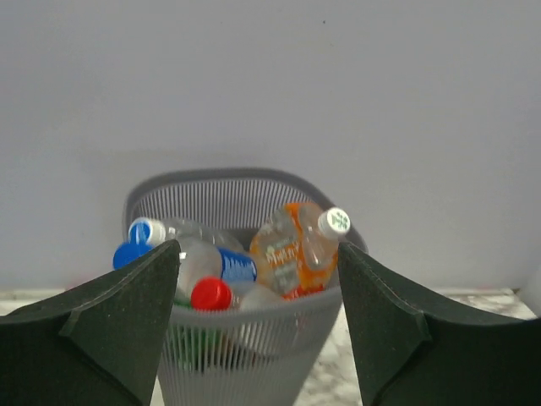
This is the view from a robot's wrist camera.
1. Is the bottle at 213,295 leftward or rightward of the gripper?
left
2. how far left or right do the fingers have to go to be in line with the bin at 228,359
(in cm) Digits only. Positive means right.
-3.7
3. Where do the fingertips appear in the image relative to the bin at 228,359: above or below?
above
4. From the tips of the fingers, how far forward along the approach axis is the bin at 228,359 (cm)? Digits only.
1.1
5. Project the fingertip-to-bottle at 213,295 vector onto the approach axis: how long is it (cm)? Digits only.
3.8
